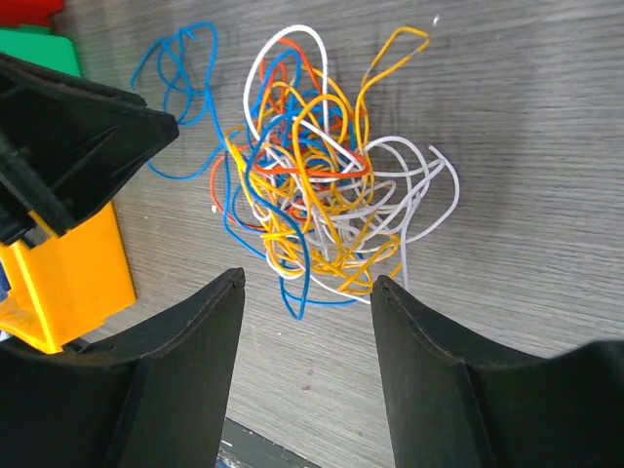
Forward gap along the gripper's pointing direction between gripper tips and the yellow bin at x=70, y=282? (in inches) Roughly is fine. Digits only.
3
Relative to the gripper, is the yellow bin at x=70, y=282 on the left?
yes
